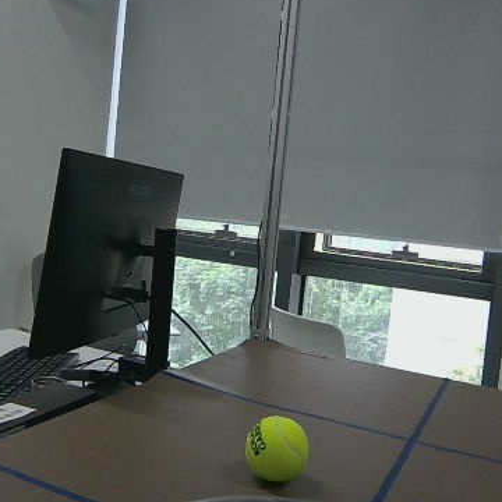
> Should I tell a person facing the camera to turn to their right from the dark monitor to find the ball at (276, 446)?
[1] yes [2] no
2
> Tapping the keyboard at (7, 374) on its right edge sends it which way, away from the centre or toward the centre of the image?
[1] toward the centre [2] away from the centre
2
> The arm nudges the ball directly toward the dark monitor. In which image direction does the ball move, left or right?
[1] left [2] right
1
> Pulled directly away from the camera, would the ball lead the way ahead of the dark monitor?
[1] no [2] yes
1
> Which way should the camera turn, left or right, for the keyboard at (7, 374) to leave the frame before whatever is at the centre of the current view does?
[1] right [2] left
1
